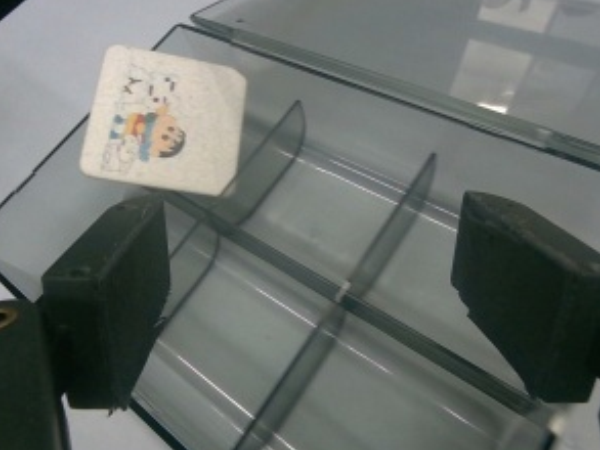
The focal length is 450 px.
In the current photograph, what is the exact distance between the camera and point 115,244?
0.076 meters

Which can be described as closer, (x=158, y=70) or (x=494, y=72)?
(x=158, y=70)

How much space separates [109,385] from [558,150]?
0.416 ft

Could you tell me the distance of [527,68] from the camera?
0.196 metres

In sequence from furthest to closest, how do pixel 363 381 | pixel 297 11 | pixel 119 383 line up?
pixel 297 11, pixel 363 381, pixel 119 383

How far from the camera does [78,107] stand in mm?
246

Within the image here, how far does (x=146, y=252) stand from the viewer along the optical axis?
0.280 ft

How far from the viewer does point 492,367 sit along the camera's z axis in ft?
0.468

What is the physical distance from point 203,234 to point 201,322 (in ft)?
0.117

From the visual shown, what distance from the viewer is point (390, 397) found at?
0.473 ft

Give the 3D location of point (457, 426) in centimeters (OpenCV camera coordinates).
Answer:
(4.8, 6.1, 13.7)

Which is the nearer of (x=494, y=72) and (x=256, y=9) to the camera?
(x=494, y=72)

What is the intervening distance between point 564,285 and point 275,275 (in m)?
0.111

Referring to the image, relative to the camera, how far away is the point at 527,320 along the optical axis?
0.265ft

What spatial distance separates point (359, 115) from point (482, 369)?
0.113 m

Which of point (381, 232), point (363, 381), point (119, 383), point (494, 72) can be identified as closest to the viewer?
point (119, 383)

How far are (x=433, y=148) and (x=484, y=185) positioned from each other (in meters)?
0.025

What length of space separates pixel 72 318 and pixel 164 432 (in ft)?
0.185

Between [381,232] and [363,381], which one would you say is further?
[381,232]

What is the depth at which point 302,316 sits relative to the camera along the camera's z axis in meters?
0.162

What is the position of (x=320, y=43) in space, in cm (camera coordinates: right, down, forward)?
(1.0, -9.4, 23.1)

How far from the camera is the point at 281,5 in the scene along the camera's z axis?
253 millimetres

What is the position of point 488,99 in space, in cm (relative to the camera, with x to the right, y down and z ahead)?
(8.0, -5.3, 19.2)
